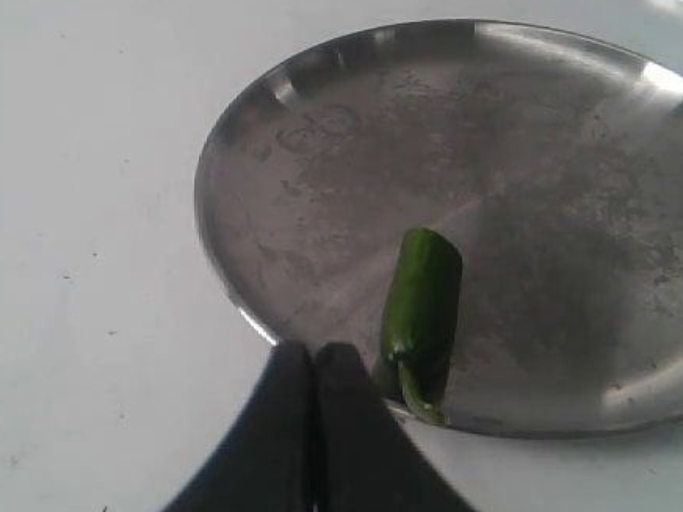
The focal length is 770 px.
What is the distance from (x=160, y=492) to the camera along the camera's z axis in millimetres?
245

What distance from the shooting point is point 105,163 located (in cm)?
36.0

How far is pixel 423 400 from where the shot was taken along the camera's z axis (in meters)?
0.260

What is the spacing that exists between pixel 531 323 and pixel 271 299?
9.7cm

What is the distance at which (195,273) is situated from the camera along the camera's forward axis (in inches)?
12.21

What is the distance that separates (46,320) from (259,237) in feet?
0.290

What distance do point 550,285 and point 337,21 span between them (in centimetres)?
23.6

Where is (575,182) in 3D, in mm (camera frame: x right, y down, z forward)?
(104, -33, 349)

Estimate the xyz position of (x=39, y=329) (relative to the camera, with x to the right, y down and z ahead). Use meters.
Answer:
(-0.113, 0.028, 0.288)

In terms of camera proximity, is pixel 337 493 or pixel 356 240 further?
pixel 356 240

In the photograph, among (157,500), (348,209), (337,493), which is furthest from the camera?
(348,209)

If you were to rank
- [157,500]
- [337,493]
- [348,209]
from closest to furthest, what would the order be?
[337,493]
[157,500]
[348,209]

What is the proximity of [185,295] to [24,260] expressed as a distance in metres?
0.071

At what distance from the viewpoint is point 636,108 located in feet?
1.268

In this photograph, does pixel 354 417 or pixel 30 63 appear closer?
pixel 354 417

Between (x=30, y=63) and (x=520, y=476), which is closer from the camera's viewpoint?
(x=520, y=476)

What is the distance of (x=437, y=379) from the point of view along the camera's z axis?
0.881 ft

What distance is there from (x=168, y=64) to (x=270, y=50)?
59 millimetres

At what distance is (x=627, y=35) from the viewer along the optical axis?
0.456 m

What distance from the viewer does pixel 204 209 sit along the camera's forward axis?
32.1cm

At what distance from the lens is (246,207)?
33.0 centimetres

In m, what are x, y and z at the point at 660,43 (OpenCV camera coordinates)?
(0.184, -0.123, 0.450)

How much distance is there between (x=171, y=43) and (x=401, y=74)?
0.140 meters
